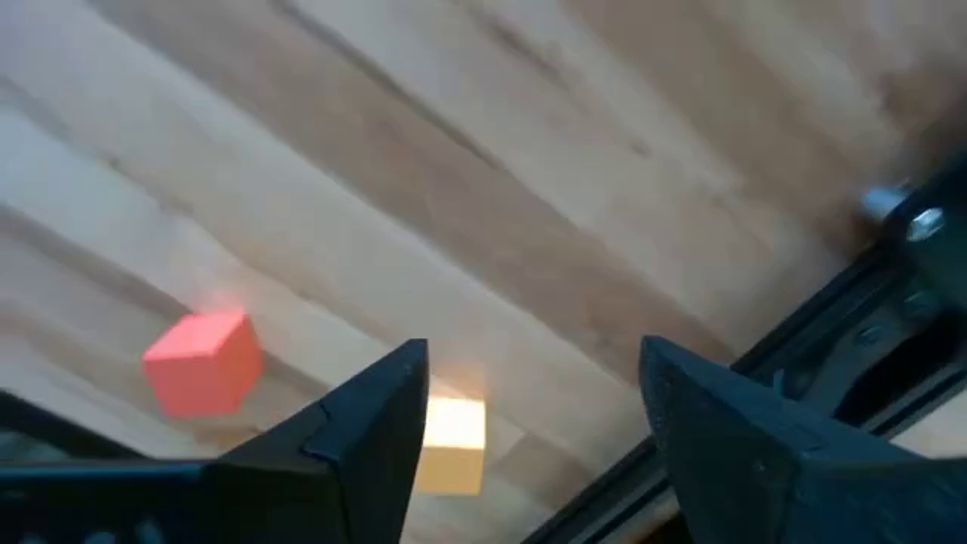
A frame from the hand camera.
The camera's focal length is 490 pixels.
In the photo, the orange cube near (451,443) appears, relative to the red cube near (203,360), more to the right.
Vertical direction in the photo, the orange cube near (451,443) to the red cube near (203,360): up.
